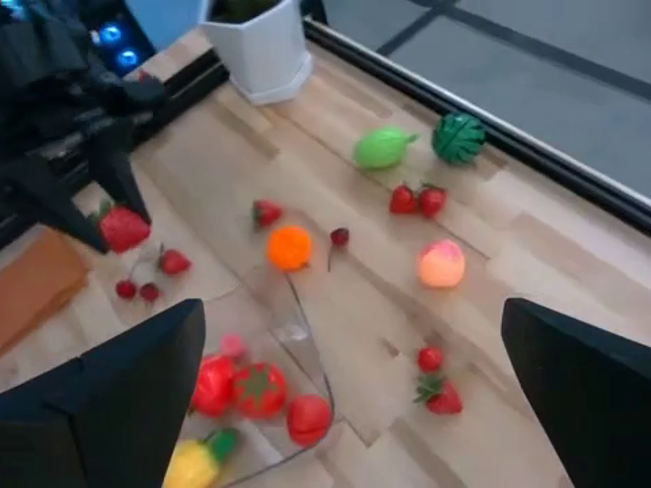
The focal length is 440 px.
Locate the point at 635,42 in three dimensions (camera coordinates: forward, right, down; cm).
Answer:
(177.7, 125.8, -81.7)

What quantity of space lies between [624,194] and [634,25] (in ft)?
6.117

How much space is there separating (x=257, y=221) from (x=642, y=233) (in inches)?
17.11

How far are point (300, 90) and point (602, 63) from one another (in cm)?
164.7

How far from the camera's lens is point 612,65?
5.721 ft

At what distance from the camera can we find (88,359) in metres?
0.073

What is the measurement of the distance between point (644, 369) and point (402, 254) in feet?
1.463

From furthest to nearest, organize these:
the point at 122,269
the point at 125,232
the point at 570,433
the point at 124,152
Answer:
the point at 122,269 → the point at 124,152 → the point at 125,232 → the point at 570,433

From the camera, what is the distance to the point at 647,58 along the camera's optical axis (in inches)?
67.89

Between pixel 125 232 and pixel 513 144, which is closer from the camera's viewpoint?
pixel 125 232

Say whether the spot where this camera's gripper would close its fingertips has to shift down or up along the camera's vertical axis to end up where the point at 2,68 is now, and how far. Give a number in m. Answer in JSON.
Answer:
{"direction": "up", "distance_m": 0.122}

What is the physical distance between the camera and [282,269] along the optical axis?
52.0cm

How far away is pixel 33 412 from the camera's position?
0.184ft

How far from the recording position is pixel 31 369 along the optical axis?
1.783ft

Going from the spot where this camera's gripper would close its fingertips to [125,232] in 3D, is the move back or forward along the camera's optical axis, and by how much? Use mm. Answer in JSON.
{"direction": "forward", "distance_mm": 194}

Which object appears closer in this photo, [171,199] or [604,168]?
[171,199]

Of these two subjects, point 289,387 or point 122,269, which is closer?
point 289,387

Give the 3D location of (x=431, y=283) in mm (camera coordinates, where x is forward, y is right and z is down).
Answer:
(463, 111, 42)

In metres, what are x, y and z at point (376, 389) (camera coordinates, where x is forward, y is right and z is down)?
(0.446, 0.051, 0.147)

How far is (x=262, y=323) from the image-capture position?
50.9cm

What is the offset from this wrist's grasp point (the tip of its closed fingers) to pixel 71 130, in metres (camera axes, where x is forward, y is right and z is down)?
(0.198, -0.189, -0.098)

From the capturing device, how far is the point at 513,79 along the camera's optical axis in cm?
182.1

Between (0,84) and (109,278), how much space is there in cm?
36.3

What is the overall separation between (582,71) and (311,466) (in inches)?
76.00

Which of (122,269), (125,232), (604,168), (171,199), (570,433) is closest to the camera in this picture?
(570,433)

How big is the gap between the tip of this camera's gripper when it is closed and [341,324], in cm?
38.5

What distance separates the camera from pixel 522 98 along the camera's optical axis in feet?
5.765
